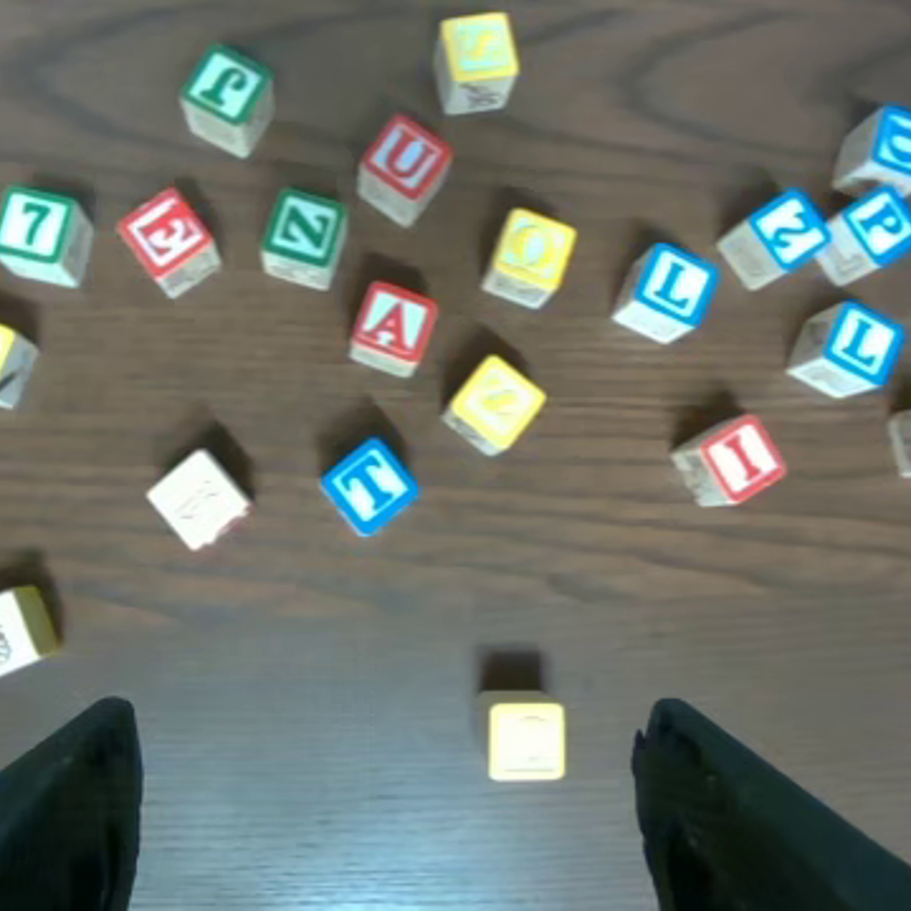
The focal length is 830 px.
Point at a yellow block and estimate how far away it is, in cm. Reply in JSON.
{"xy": [482, 49], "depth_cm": 36.3}
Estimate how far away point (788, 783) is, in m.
0.072
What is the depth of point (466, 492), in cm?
37.2
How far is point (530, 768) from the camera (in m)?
0.332
